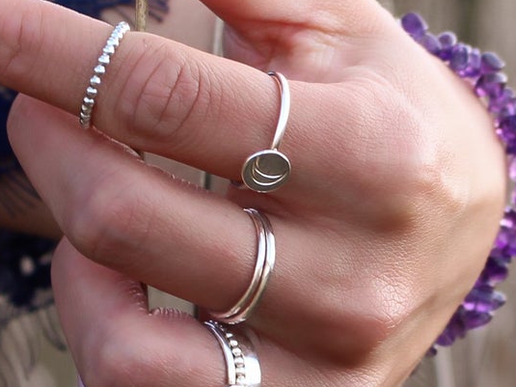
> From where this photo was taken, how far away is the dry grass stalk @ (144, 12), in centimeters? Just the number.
31.8
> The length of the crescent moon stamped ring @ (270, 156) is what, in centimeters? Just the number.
2.0
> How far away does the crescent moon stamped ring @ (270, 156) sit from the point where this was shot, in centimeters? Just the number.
31.2
